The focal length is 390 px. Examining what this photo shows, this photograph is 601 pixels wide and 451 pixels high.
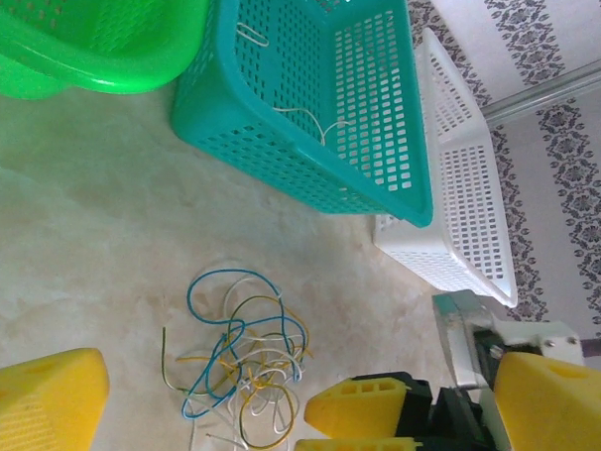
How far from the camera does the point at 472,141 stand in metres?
0.686

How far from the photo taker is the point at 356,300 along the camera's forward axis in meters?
0.429

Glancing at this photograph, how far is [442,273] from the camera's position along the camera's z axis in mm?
487

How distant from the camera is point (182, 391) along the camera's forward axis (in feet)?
0.819

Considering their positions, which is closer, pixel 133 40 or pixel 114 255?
pixel 133 40

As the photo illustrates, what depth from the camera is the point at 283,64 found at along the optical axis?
1.397ft

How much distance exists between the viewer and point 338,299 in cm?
40.3

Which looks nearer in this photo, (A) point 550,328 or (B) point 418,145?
(A) point 550,328

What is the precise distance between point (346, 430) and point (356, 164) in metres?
0.271

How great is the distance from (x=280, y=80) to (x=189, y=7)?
0.217m

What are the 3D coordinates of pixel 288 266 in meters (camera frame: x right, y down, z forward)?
(-0.011, 0.037, 0.357)

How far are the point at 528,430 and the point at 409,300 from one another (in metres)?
0.458

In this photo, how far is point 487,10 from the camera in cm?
61.5

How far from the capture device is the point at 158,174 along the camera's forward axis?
27.5cm

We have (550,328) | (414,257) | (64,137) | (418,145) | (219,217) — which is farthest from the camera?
(414,257)

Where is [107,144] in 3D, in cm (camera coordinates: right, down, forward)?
(-12.5, -5.3, 25.2)

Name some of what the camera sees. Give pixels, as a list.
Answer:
- cables [240,368]

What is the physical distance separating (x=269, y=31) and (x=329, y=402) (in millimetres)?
369
